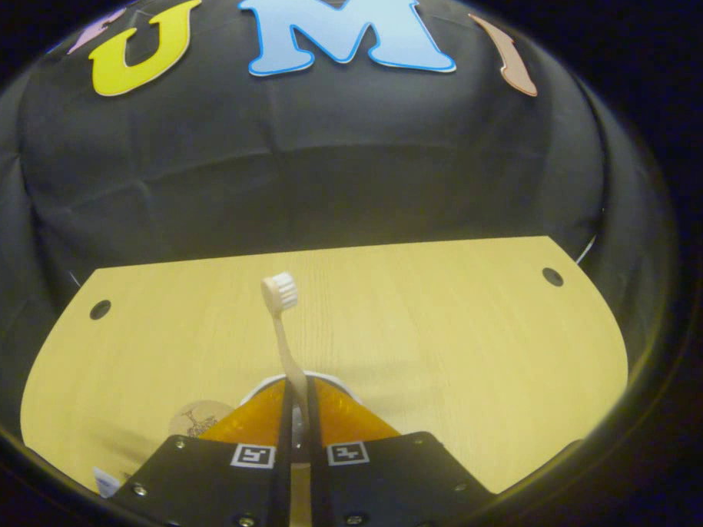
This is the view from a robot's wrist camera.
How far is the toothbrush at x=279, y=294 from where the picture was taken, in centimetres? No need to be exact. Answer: 14 centimetres
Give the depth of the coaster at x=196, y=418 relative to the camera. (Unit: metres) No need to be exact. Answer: 0.17 metres
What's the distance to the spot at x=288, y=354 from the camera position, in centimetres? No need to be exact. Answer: 14 centimetres
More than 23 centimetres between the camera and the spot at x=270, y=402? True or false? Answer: false
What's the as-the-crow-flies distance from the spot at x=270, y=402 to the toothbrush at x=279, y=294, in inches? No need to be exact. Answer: 3 inches
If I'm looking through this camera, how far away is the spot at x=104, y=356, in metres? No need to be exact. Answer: 0.20 metres
